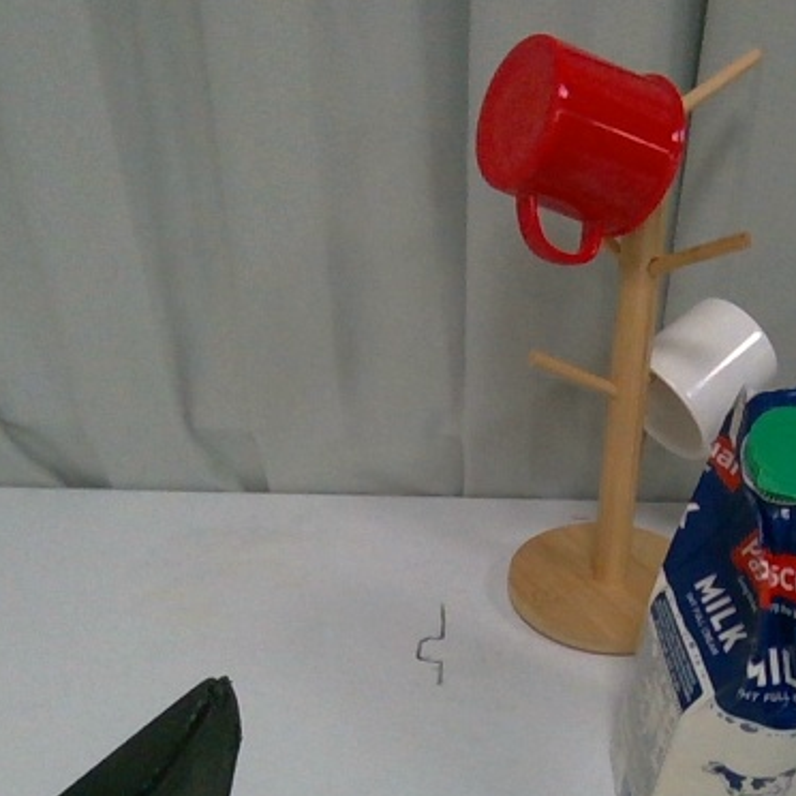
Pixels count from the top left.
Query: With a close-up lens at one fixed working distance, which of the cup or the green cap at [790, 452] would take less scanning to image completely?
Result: The green cap.
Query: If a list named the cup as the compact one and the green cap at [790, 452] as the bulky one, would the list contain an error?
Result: Yes.
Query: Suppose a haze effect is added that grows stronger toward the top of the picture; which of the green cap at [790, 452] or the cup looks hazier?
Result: The cup.
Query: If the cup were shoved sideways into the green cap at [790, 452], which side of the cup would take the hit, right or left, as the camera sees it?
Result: Right.
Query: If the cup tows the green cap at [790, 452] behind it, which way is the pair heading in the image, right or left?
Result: Left.
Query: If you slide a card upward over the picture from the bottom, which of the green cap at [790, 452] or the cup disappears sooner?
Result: The green cap.
